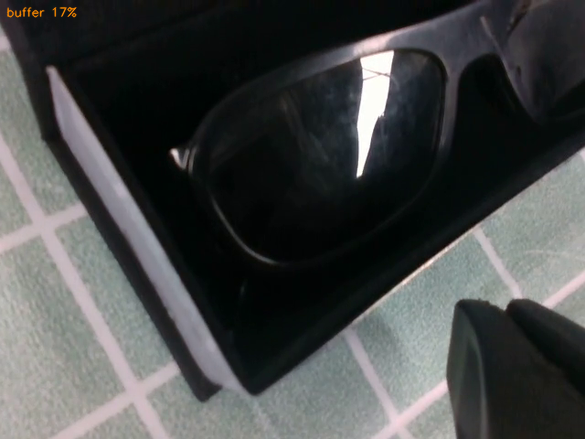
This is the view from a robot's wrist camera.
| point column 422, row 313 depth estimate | 149 mm |
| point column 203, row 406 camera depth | 129 mm |
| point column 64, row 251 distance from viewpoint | 127 mm |
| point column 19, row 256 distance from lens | 124 mm |
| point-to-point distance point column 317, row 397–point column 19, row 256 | 77 mm |
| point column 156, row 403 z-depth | 126 mm |
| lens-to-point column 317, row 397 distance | 137 mm |
